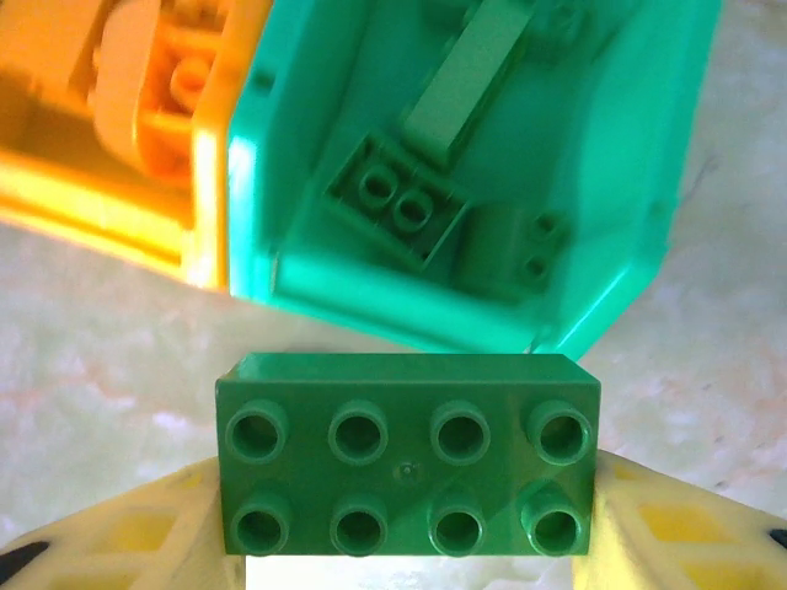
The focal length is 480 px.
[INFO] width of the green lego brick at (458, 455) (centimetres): 3.4
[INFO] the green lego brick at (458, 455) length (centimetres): 6.1
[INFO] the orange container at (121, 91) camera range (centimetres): 16.9
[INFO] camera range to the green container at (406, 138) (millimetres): 177
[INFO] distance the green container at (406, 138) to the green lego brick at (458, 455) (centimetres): 13.1
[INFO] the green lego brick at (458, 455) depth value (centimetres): 7.7
